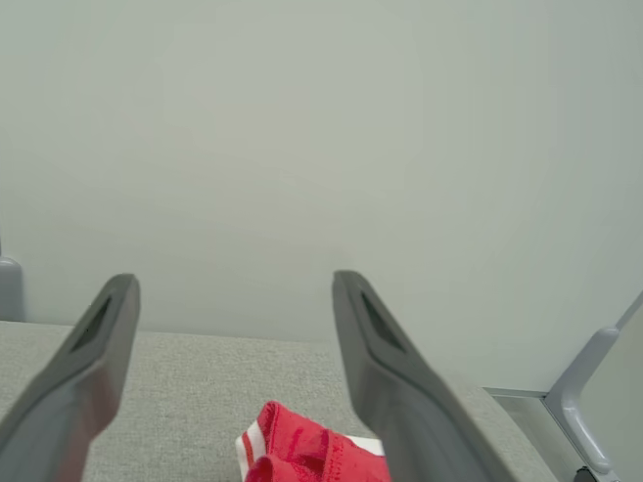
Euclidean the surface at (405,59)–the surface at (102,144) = 35.9 cm
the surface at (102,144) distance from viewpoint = 52.5 cm
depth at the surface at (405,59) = 57.5 cm
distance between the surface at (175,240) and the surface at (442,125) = 36.1 cm
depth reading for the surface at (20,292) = 59.2 cm
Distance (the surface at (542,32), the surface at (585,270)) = 38.1 cm
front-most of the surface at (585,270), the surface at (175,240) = The surface at (175,240)
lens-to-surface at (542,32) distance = 60.4 cm
